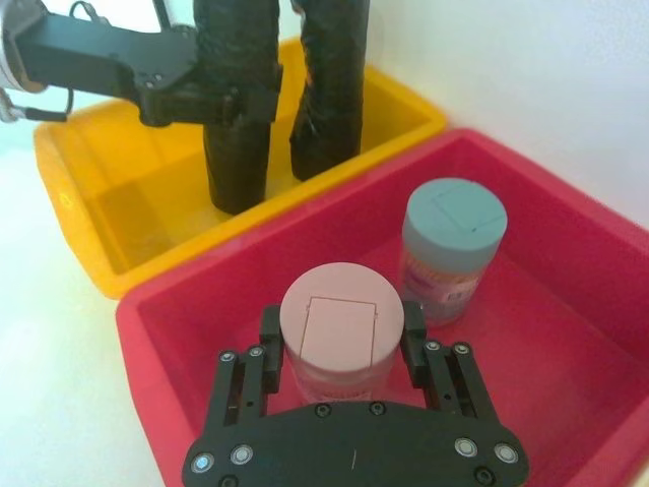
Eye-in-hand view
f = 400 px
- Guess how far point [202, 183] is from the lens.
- Around 33.7 cm
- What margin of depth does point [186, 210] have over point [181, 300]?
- Around 11.6 cm
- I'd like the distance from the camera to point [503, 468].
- Around 9.6 cm
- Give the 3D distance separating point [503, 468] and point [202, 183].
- Around 30.1 cm
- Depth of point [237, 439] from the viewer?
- Around 10.6 cm
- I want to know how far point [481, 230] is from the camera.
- Around 19.1 cm
